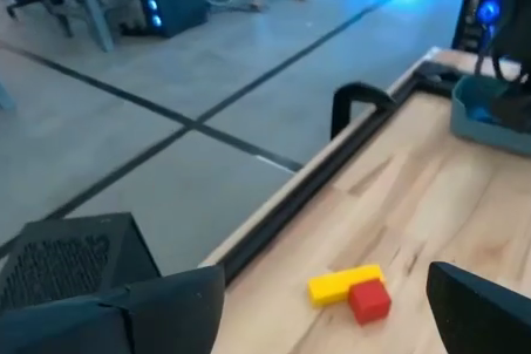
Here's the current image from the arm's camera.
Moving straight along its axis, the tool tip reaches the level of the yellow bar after 232mm.
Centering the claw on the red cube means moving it 62mm to the right and 138mm down.
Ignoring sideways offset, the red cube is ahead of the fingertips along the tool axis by 206mm.
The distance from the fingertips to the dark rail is 441mm.
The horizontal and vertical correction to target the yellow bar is 43mm to the right and 138mm down.
